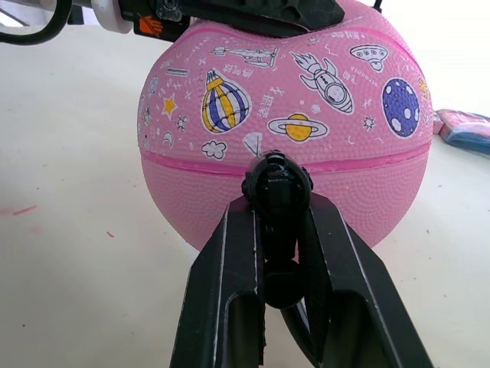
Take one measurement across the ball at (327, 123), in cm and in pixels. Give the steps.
Actual span ≈ 13.1 cm
Edges: (138, 127), (431, 122)
Span in the image = √((431 - 138)² + (127 - 122)²) = 293 px
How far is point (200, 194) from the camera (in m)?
0.117
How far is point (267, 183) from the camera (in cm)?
8.1
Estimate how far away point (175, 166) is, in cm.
11.9
